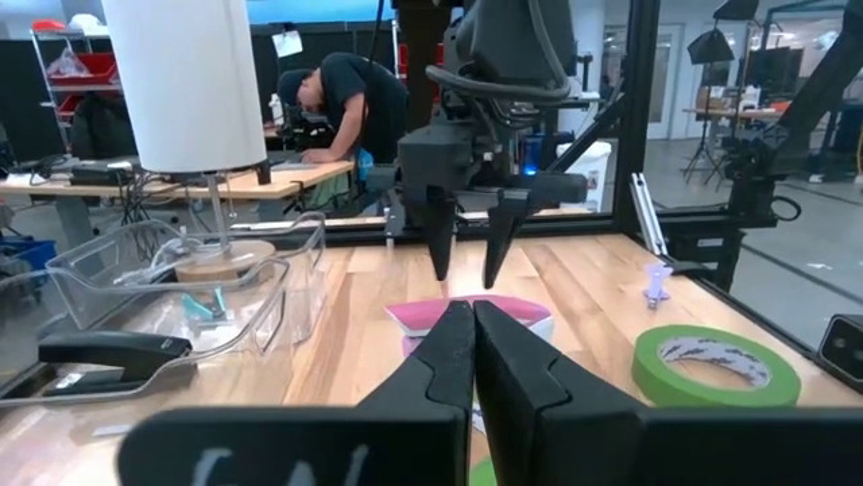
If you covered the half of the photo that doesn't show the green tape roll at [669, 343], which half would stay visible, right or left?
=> right
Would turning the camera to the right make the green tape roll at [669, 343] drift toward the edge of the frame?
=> no
